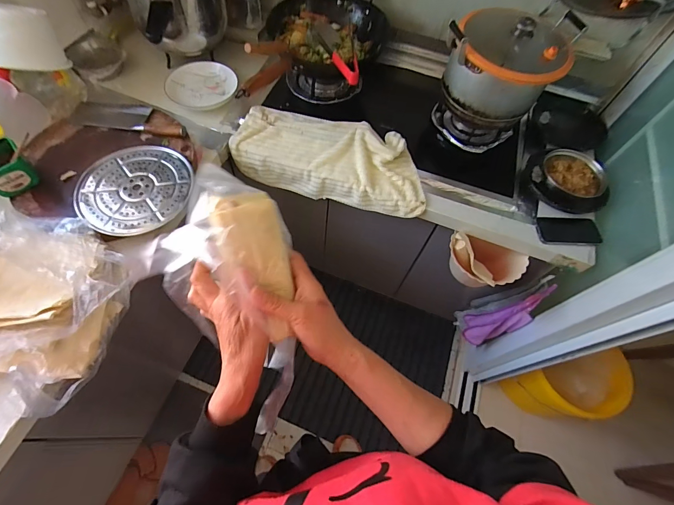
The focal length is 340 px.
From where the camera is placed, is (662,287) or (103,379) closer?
(662,287)

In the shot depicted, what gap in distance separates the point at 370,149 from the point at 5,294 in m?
0.845

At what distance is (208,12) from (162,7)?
7.35 inches

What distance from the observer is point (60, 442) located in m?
1.250

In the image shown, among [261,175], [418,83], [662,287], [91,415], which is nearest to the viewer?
[662,287]

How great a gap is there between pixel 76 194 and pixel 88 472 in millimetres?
1174

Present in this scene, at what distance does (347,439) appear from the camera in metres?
1.307

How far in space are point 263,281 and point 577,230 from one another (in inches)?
35.48

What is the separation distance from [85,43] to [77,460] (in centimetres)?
147.2

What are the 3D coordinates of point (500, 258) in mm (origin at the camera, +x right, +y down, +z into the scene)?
(428, 17, 895)

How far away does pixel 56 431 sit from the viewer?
1241mm

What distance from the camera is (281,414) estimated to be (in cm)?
139.8

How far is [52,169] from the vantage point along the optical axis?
2.525 feet

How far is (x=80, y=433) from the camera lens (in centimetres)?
128.8

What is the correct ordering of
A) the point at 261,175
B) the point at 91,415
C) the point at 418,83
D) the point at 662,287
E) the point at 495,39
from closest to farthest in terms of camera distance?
the point at 662,287 → the point at 495,39 → the point at 261,175 → the point at 418,83 → the point at 91,415

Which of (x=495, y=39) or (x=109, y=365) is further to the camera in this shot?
(x=109, y=365)

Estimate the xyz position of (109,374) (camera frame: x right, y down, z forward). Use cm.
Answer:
(-92.0, 49.2, 134.6)

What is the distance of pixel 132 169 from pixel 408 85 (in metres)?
0.896

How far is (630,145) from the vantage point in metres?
0.884

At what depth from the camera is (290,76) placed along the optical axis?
1002mm

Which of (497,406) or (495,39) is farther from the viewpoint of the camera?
(497,406)

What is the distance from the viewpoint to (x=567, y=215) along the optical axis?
2.835 ft

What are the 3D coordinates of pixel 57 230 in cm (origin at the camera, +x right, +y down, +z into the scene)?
(-56.8, -4.4, 66.9)
